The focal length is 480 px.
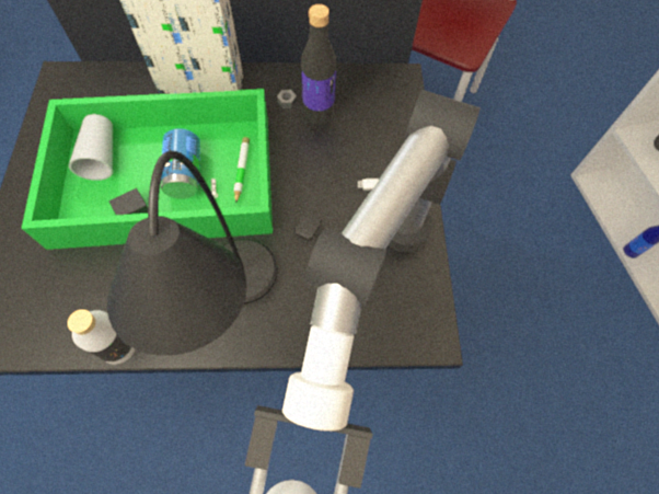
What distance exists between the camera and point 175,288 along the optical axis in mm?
393

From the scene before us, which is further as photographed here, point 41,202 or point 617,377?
point 617,377

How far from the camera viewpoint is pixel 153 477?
4.650 ft

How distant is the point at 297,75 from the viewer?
0.990m

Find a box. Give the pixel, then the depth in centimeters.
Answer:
(183, 29), 81.4 centimeters

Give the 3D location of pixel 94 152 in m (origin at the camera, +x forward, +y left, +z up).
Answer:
(0.814, 0.401, 0.161)

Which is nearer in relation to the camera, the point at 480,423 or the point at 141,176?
the point at 141,176

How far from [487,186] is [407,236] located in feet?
4.018

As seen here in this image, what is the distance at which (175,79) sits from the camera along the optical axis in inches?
36.28

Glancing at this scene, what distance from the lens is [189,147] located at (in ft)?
2.724

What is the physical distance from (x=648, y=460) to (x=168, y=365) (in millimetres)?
1510

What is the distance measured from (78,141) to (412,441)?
1229mm

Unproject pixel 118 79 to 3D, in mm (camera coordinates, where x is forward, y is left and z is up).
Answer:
(973, 431, 343)

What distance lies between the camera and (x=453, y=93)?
2.098 m

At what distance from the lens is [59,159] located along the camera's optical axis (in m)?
0.847

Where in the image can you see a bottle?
(99, 336)

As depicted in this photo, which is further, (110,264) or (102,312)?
(110,264)

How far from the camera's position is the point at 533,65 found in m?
2.185

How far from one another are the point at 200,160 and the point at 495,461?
1.242m
